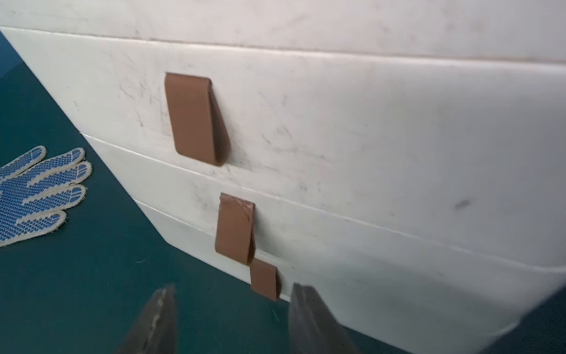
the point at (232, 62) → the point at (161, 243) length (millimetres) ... 263
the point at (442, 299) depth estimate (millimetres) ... 163
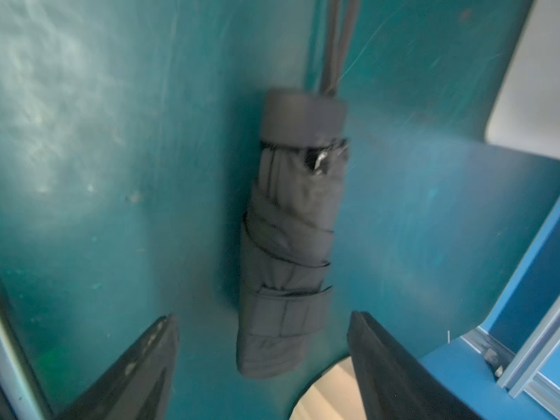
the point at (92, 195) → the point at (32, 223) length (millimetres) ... 28
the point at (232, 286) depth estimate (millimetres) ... 179
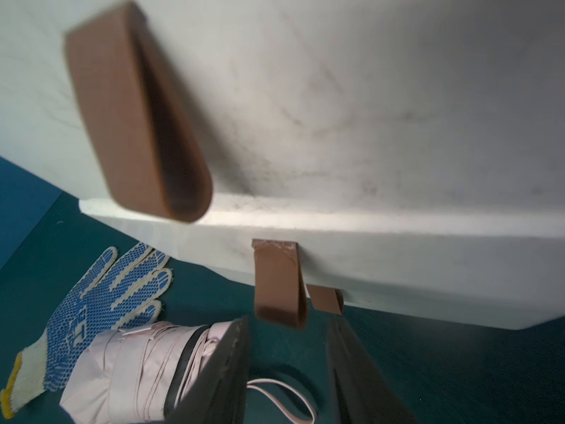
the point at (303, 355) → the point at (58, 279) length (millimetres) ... 399
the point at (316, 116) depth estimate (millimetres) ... 39
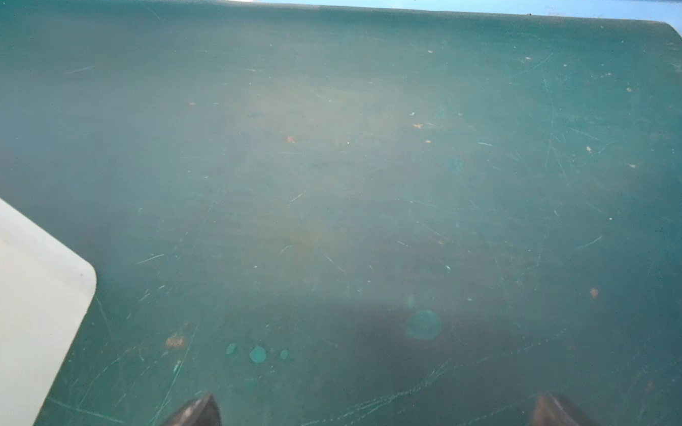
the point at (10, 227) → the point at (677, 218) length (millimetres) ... 366
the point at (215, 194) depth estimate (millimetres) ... 241
